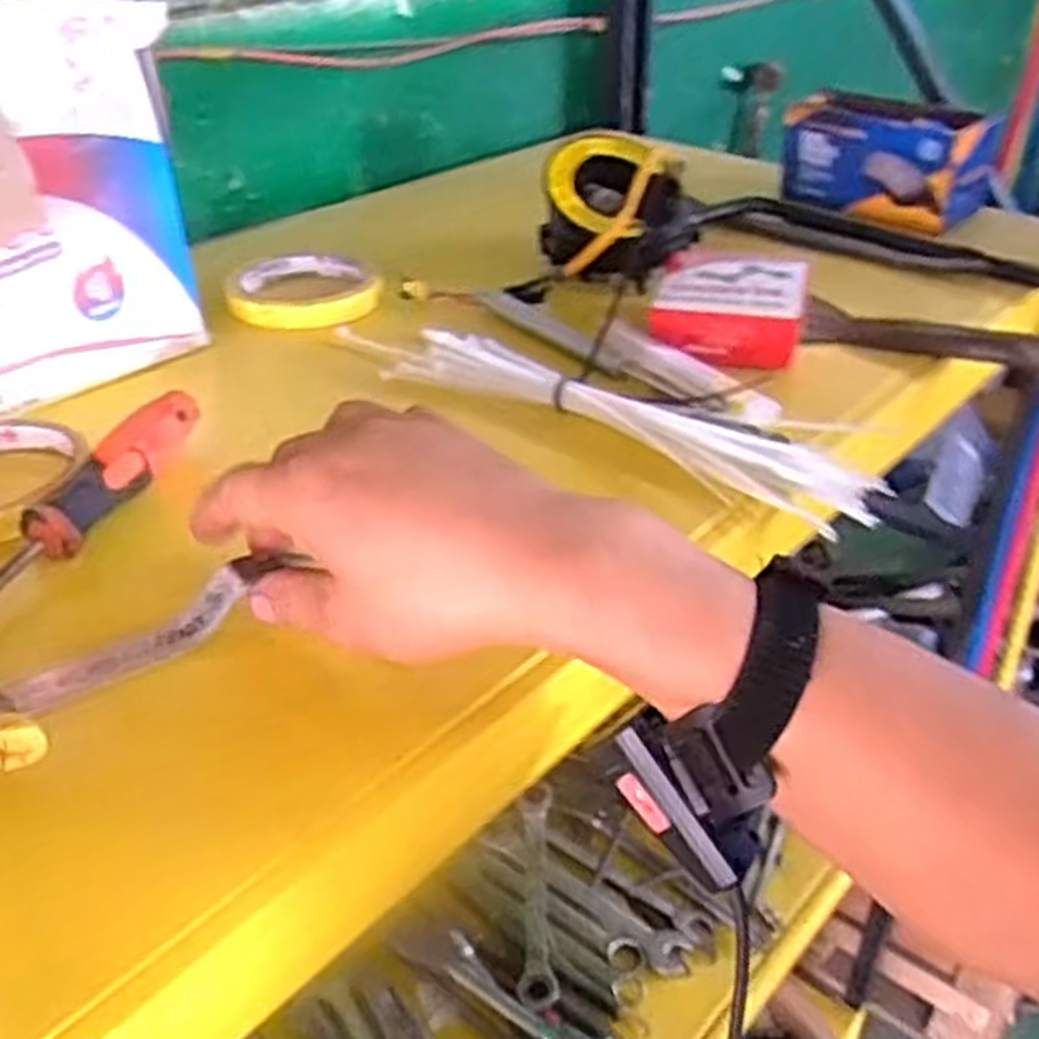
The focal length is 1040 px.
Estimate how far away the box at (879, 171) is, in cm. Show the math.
Edge pixels: (782, 146), (994, 180)
Physical size ≈ 16.5 cm
Size in the image = √((994 - 782)² + (180 - 146)²) = 215 px
Distance from the camera = focal length · physical size / size in the image = 1040 · 16.5 / 215 = 79.8 cm
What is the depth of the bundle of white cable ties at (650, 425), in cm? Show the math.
Edge pixels: (337, 330), (875, 523)
Physical size ≈ 29.4 cm
Size in the image = √((875 - 337)² + (523 - 330)²) = 572 px
Distance from the camera = focal length · physical size / size in the image = 1040 · 29.4 / 572 = 53.5 cm
